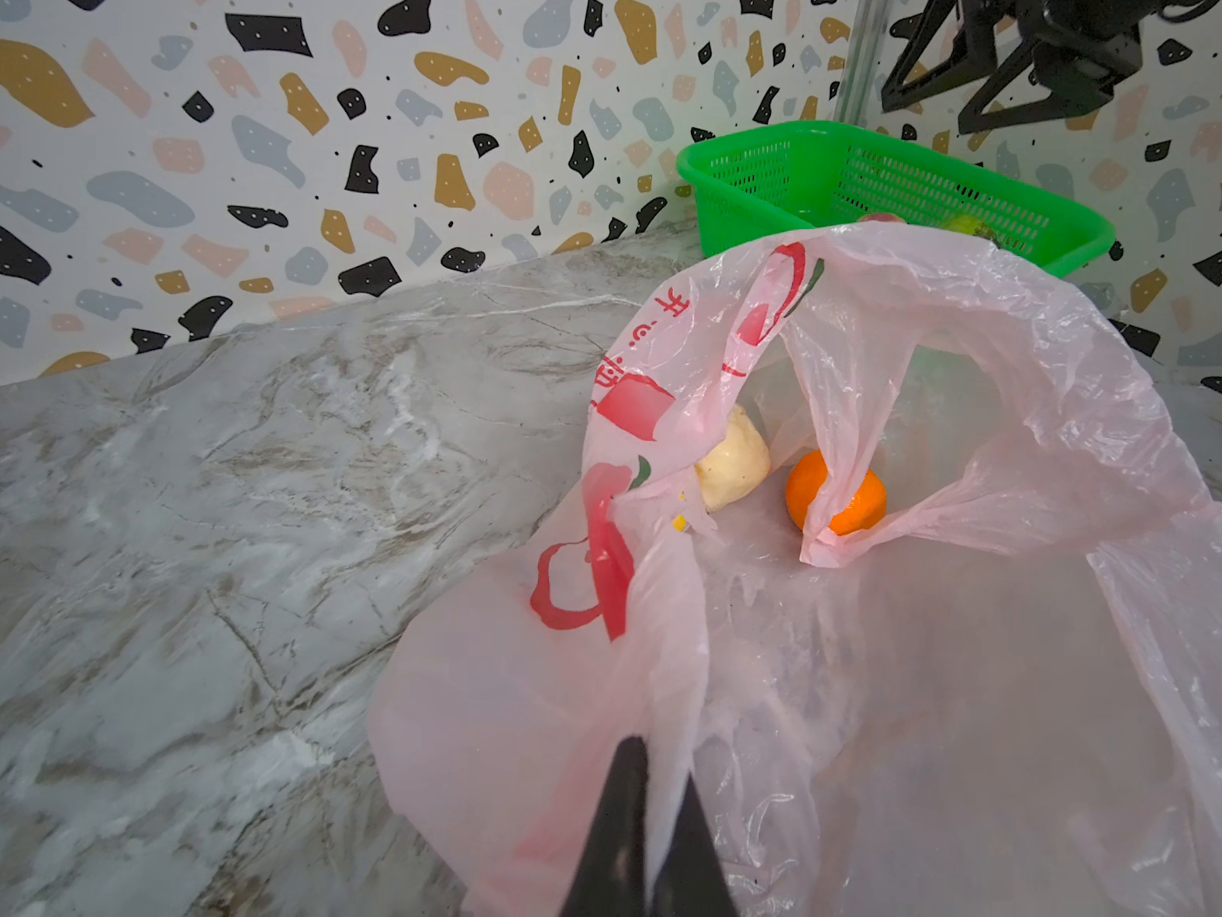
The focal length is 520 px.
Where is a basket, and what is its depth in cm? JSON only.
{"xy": [798, 174], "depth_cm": 65.8}
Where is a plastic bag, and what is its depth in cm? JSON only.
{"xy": [839, 653], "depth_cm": 30.1}
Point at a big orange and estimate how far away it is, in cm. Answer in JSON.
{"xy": [864, 511], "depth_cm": 30.2}
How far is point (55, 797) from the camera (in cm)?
24.4
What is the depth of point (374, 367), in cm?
46.2
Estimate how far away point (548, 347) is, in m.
0.489
